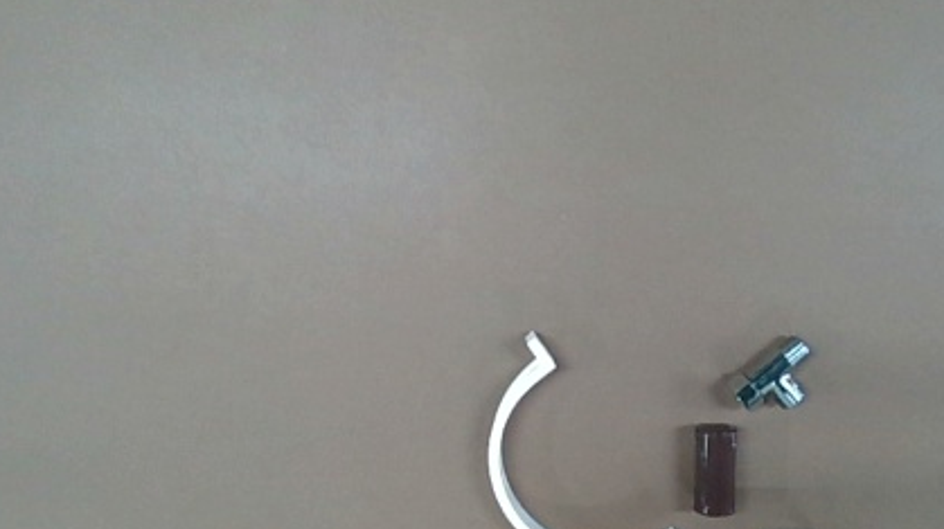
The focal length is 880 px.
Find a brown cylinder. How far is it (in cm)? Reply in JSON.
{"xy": [713, 437], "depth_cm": 59.9}
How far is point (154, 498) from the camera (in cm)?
64.9
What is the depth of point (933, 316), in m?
0.602
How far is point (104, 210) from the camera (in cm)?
61.6
